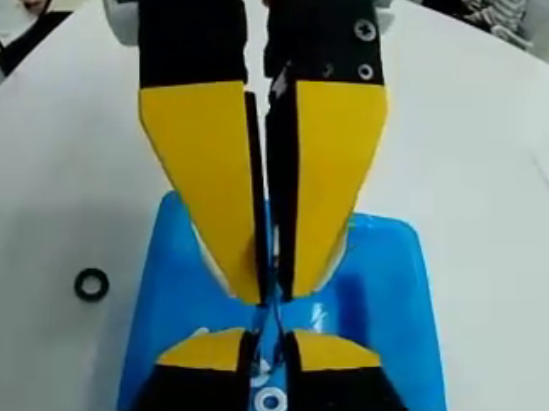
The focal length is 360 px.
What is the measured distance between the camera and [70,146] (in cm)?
22.1

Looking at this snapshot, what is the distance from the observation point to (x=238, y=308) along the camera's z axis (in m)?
0.180

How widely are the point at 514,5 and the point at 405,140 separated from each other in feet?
6.269

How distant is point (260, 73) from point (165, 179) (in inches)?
6.08

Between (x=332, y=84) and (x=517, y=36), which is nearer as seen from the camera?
(x=332, y=84)

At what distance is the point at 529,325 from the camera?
208 millimetres

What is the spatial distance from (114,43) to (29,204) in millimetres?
203

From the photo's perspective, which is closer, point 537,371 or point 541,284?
point 537,371

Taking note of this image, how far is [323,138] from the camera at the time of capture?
7.1 cm

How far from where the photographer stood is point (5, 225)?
0.173m

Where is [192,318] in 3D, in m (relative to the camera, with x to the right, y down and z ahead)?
(-0.041, 0.057, 0.172)

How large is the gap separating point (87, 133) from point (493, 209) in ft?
1.104

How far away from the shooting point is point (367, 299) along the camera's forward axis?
0.617 ft

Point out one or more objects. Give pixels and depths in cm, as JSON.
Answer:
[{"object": "container", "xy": [391, 316], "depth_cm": 16.5}, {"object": "washer", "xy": [92, 284], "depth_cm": 17.0}]

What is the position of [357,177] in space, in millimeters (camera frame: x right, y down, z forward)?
(17, -6, 73)

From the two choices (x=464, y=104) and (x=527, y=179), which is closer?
(x=527, y=179)

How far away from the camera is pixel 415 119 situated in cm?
33.2

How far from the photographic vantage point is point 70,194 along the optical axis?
0.653 ft
